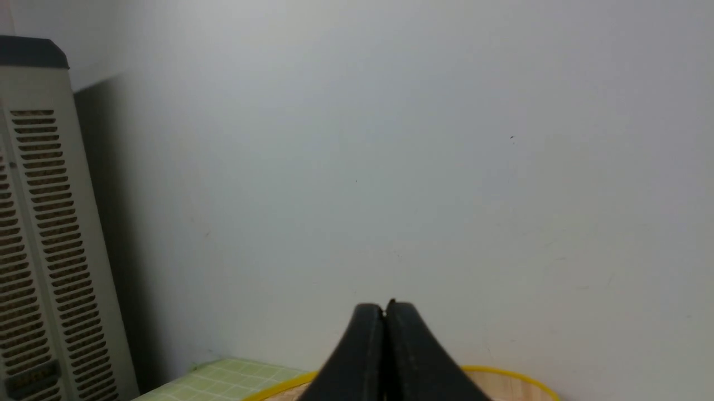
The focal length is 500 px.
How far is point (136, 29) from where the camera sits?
1.09m

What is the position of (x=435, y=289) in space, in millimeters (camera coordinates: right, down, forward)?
(103, 121, 764)

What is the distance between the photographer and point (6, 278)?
1009mm

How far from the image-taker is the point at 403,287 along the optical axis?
0.80m

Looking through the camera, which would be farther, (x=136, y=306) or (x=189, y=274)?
(x=136, y=306)

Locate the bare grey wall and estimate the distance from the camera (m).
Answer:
[446, 138], 0.706 m

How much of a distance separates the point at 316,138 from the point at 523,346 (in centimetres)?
45.5

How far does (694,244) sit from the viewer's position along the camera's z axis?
21.87 inches

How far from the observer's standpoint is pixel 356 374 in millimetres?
84

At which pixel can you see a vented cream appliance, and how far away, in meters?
[38,233], 1.070 meters

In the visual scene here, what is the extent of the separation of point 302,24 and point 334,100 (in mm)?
136

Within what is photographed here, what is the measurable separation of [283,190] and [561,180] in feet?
1.60

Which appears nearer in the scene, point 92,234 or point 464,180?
point 464,180

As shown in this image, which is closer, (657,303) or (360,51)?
(657,303)

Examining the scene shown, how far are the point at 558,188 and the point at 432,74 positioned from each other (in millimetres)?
230

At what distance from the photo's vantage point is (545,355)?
2.225ft

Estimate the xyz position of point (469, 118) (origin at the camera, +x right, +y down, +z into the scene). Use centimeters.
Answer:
(13.7, -12.3, 68.1)

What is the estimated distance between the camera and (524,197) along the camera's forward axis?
65.7cm

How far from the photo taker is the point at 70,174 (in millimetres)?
1139
